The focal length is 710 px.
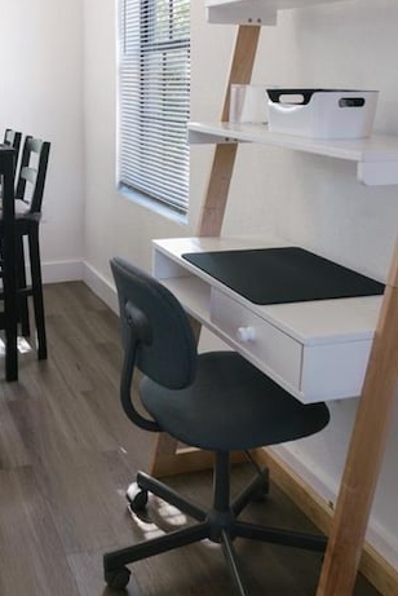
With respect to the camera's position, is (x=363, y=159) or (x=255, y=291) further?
(x=255, y=291)

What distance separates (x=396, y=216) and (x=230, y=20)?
80 centimetres

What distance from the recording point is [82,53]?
4510 mm

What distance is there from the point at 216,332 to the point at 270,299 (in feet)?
0.86

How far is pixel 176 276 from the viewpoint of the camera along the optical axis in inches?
92.8

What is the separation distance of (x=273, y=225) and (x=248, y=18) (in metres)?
0.71

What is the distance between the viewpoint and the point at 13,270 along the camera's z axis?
127 inches

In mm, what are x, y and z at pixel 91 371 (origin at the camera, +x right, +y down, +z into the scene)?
(-517, 339, 3446)

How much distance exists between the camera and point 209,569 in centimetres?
217

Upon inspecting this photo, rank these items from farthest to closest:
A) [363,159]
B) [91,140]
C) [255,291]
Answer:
[91,140]
[255,291]
[363,159]

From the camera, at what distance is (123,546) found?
7.30 ft

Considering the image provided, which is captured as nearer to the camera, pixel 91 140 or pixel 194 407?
pixel 194 407

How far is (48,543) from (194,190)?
61.7 inches

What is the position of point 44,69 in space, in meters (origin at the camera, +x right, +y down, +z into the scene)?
(-1.01, -1.50, 4.45)

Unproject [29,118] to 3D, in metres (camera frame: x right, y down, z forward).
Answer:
(-1.11, -1.18, 4.49)

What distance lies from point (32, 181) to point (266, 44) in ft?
5.06

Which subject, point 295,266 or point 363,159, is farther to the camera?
point 295,266

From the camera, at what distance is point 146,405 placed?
1.98 meters

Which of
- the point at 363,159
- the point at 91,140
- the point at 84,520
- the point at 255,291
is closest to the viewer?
the point at 363,159

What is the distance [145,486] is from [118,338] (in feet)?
5.35

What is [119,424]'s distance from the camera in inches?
116

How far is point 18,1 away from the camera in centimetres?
426

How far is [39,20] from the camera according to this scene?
4.35 meters
